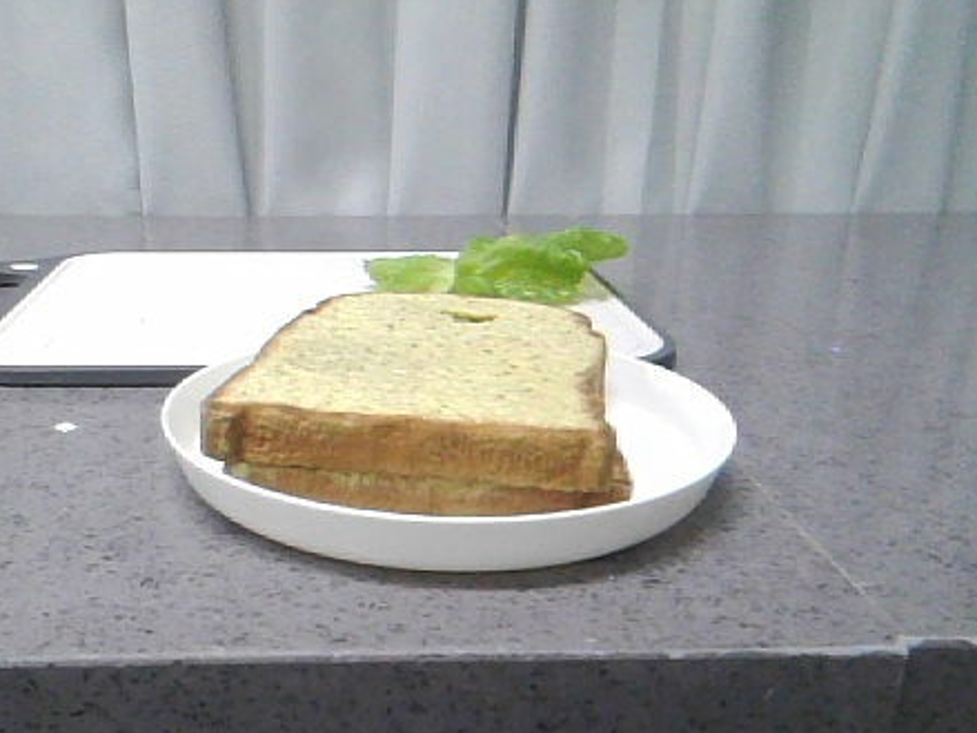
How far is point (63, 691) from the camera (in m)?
0.26
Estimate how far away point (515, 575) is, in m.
0.29
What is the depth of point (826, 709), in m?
0.27
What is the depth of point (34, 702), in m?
0.26
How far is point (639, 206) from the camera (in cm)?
85.6
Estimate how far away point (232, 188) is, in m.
0.84
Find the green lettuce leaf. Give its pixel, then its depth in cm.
(544, 261), 54.2 cm
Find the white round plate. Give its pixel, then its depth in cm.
(666, 426), 38.3 cm
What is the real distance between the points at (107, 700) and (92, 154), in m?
0.66
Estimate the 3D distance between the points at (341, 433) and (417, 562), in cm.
4.3
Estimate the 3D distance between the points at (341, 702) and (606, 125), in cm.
70.6
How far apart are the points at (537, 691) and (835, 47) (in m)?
0.79
